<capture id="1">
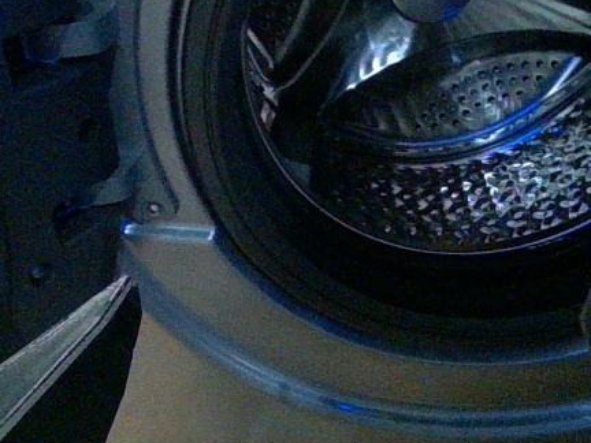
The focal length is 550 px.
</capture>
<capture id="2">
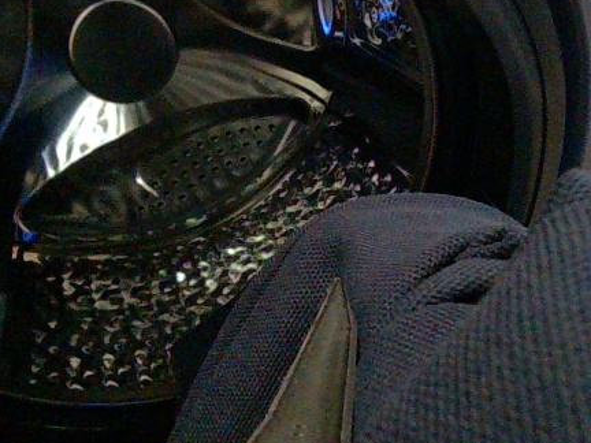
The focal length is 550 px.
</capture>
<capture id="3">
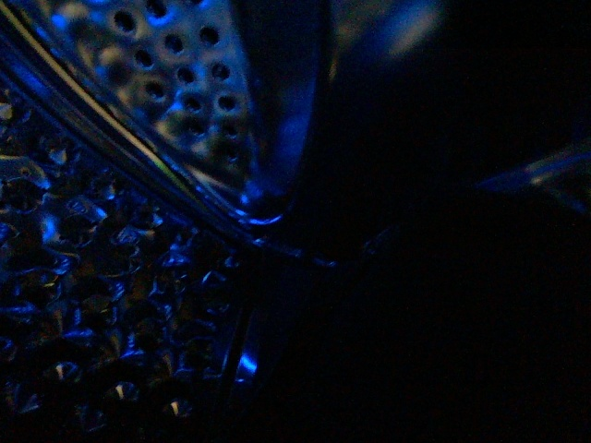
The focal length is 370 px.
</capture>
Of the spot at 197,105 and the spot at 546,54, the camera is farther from the spot at 197,105.
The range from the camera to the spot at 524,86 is 5.3 in.
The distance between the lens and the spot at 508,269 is 2.6 in.
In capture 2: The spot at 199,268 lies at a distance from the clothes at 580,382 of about 23.3 in.
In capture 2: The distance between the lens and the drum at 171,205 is 26.8 in.
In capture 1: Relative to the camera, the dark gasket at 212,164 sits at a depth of 12.8 in.
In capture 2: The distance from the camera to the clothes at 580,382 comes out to 2.3 in.
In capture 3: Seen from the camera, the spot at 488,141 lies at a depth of 6.0 in.
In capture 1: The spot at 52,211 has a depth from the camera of 10.6 in.
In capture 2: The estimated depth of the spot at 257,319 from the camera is 4.3 in.
